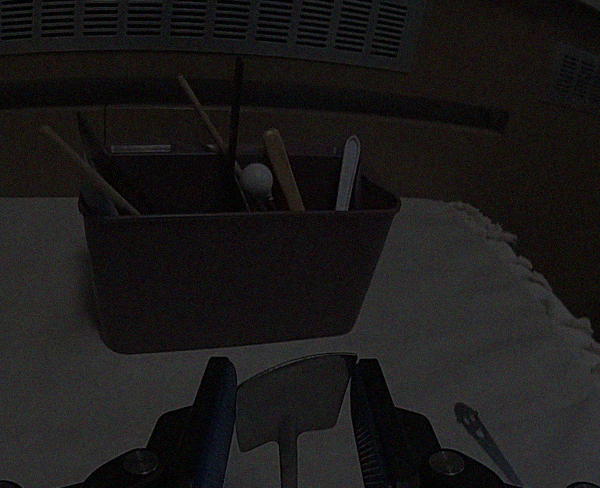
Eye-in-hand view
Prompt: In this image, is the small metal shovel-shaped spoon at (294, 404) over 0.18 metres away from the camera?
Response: Nope.

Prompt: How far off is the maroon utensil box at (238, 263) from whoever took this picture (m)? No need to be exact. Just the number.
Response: 0.27

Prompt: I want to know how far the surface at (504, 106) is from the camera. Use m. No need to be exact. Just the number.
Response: 0.50

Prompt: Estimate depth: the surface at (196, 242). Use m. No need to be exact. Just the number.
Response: 0.25

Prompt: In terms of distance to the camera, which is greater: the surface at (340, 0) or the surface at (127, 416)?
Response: surface at (340, 0)

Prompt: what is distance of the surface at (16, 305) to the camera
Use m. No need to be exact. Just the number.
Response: 0.29

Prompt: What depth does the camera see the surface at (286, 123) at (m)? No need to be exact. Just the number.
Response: 0.45

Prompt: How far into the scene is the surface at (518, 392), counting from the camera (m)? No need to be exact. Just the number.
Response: 0.31

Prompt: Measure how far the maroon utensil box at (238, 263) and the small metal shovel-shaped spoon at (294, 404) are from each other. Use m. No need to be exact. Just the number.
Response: 0.15

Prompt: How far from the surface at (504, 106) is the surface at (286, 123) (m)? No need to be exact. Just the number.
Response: 0.26

